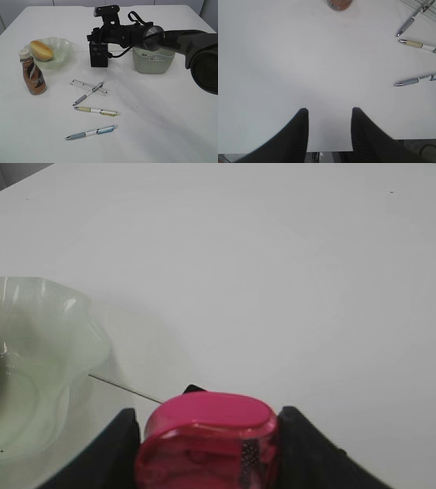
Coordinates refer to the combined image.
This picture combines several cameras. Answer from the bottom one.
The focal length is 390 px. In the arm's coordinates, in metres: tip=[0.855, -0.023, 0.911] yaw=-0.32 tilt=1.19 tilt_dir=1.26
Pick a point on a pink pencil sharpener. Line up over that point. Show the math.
Pink pencil sharpener: at (207, 462)
Where the gripper would land: (206, 418)
Gap right in the image ~ 0.000 m
Gap up in the image ~ -0.019 m
Image right, in the arm's axes = (cos(yaw), sin(yaw)) = (cos(-0.32), sin(-0.32)) = (0.949, -0.315)
Image up, in the arm's axes = (-sin(yaw), cos(yaw)) = (0.315, 0.949)
Move = gap right * image right + gap up * image up = 0.000 * (0.949, -0.315) + (-0.019) * (0.315, 0.949) = (-0.006, -0.018) m
Goal = tip + move = (0.855, -0.023) + (-0.006, -0.018) = (0.849, -0.041) m
Distance to move = sqrt((-0.006)**2 + (-0.018)**2) = 0.019 m
Already lined up (within 0.02 m)? 0.019 < 0.02, so yes
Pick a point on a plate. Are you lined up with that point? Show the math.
Plate: at (43, 399)
Where the gripper would land: (206, 418)
Gap right in the image ~ -0.134 m
Gap up in the image ~ 0.120 m
Image right, in the arm's axes = (cos(yaw), sin(yaw)) = (cos(-0.32), sin(-0.32)) = (0.949, -0.315)
Image up, in the arm's axes = (-sin(yaw), cos(yaw)) = (0.315, 0.949)
Move = gap right * image right + gap up * image up = -0.134 * (0.949, -0.315) + 0.120 * (0.315, 0.949) = (-0.089, 0.156) m
Goal = tip + move = (0.855, -0.023) + (-0.089, 0.156) = (0.766, 0.133) m
Distance to move = sqrt((-0.089)**2 + 0.156**2) = 0.180 m
Lined up (within 0.02 m)? 0.180 >= 0.02, so no
